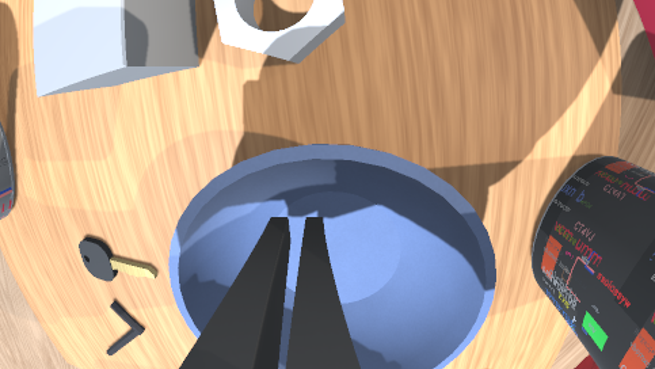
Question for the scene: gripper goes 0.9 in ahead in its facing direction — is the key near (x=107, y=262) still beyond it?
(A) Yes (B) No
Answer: B
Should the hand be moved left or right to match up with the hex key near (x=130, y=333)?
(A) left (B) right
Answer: A
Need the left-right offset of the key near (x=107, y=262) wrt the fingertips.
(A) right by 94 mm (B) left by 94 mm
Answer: B
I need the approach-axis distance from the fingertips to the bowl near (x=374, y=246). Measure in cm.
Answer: 0.6 cm
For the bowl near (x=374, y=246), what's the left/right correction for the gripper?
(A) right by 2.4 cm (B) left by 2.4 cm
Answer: A
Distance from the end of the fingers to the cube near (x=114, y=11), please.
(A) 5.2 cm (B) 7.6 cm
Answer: B
